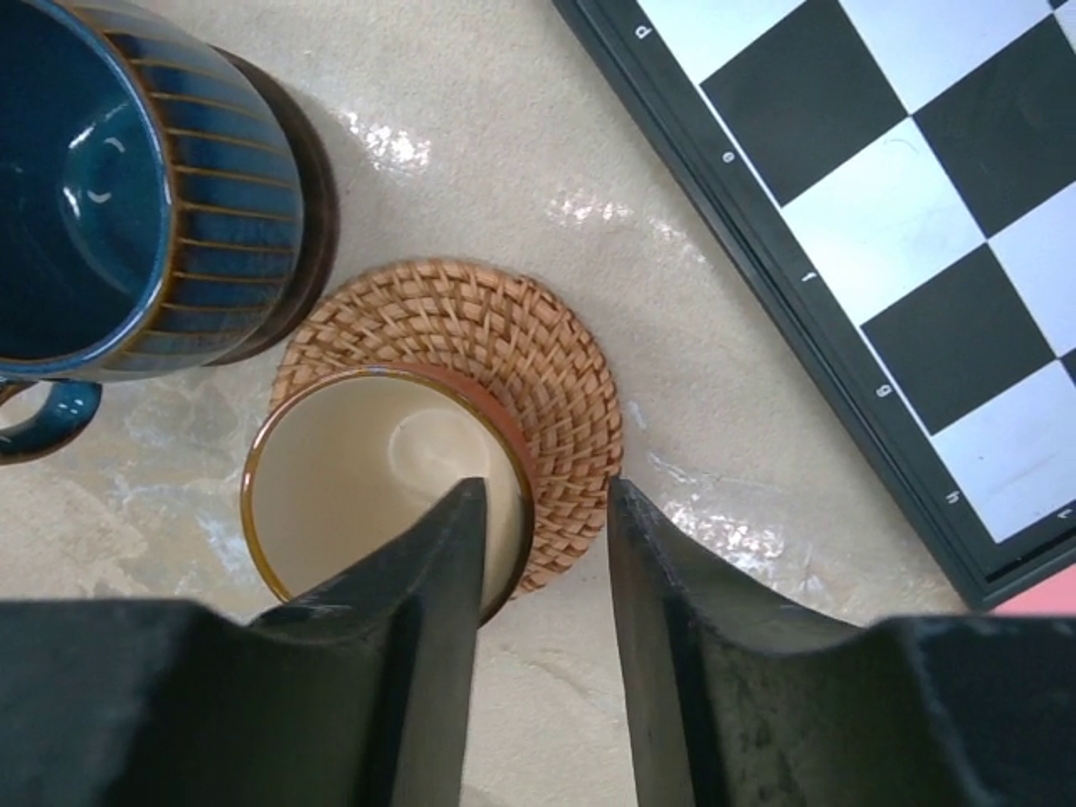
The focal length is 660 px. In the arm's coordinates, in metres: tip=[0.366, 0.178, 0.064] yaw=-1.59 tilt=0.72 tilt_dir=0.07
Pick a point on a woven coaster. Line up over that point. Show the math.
Woven coaster: pixel (476, 320)
Where the gripper would land: (559, 449)
Gap right in the image: about -0.023 m
Gap up in the image: about 0.038 m
Image right, in the arm's axes = (cos(yaw), sin(yaw)) = (cos(-1.59), sin(-1.59)) = (-0.019, -1.000)
Image up, in the arm's axes = (-sin(yaw), cos(yaw)) = (1.000, -0.019)
Move = gap right * image right + gap up * image up = -0.023 * (-0.019, -1.000) + 0.038 * (1.000, -0.019) = (0.038, 0.022) m
Goal = tip + move = (0.366, 0.178) + (0.038, 0.022) = (0.404, 0.200) m
Distance to move = sqrt(0.038^2 + 0.022^2) = 0.044 m
Lined up already (within 0.02 m)? 0.044 >= 0.02, so no
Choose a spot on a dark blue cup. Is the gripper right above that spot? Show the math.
Dark blue cup: pixel (210, 200)
Where the gripper would land: (559, 449)
Gap right in the image: about -0.064 m
Gap up in the image: about 0.063 m
Image right, in the arm's axes = (cos(yaw), sin(yaw)) = (cos(-1.59), sin(-1.59)) = (-0.019, -1.000)
Image up, in the arm's axes = (-sin(yaw), cos(yaw)) = (1.000, -0.019)
Move = gap right * image right + gap up * image up = -0.064 * (-0.019, -1.000) + 0.063 * (1.000, -0.019) = (0.064, 0.063) m
Goal = tip + move = (0.366, 0.178) + (0.064, 0.063) = (0.430, 0.241) m
Distance to move = sqrt(0.064^2 + 0.063^2) = 0.090 m
Lined up (within 0.02 m)? 0.090 >= 0.02, so no
